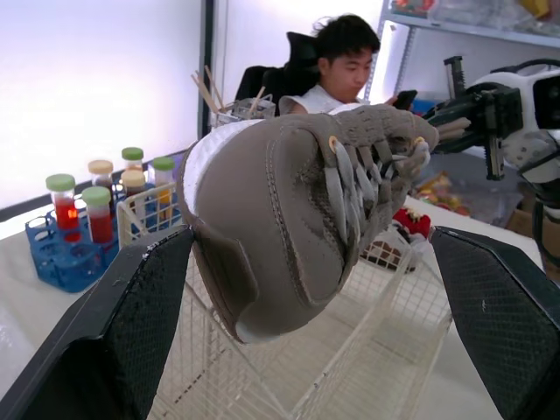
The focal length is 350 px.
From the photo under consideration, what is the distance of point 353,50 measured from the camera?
111.0 cm

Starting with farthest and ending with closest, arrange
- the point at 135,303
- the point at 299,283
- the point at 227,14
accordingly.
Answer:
the point at 227,14 > the point at 299,283 > the point at 135,303

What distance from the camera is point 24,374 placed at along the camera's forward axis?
2.12 inches

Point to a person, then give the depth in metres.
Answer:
[338,66], 1.132 metres

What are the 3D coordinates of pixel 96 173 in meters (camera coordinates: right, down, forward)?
(-0.275, -0.053, 0.503)

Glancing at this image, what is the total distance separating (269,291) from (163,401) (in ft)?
1.03

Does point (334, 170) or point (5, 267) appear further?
point (5, 267)

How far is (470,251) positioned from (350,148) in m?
0.08

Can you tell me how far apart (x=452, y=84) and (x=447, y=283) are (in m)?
0.27

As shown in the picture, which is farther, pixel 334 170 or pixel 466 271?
pixel 334 170

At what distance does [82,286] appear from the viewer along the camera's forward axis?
1.482ft

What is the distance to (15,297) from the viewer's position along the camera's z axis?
1.390ft

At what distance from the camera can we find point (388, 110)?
0.20 meters

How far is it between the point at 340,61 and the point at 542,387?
1.19m

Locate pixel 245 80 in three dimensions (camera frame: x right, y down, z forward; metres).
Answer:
(-0.119, -0.402, 1.070)

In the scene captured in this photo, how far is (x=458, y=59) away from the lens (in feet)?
0.97

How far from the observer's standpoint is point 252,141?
10.7cm

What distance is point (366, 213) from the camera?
6.87 inches
